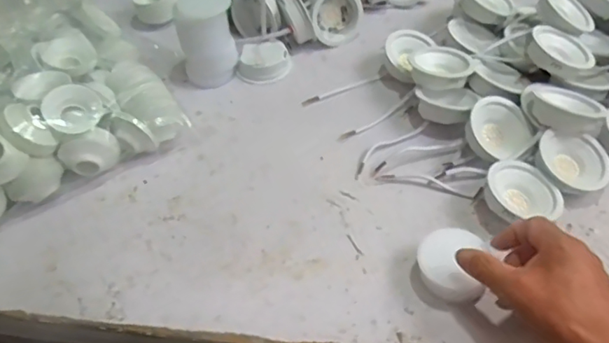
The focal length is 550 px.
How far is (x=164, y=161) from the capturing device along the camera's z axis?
598mm

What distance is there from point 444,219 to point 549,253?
0.442 feet

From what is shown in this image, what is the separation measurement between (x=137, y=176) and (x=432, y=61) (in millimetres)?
347

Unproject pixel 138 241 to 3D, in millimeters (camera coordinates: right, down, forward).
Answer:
(-161, 68, 534)

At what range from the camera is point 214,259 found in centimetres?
51.5

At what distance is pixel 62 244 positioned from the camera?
54.0 cm

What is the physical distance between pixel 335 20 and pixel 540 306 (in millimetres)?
461

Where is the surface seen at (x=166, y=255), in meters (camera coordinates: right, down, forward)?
(-0.131, 0.080, 0.522)

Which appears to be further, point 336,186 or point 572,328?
point 336,186

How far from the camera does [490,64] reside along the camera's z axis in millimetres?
635

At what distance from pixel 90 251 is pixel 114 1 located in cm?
43.5

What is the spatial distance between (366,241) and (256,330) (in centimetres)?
12.9

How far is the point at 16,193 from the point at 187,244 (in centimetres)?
18.1

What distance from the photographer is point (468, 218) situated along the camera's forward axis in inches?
20.71

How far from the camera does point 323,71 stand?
26.84 inches

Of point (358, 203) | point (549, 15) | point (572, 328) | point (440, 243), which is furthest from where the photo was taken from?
point (549, 15)

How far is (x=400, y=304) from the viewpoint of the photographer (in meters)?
0.471

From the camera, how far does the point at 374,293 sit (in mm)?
478

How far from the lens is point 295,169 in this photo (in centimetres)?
57.7

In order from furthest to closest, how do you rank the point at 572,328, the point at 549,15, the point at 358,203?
1. the point at 549,15
2. the point at 358,203
3. the point at 572,328

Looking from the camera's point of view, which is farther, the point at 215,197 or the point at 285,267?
the point at 215,197

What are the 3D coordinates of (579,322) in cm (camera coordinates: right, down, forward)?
(18.0, 9.9, 36.0)

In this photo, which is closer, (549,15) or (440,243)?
(440,243)
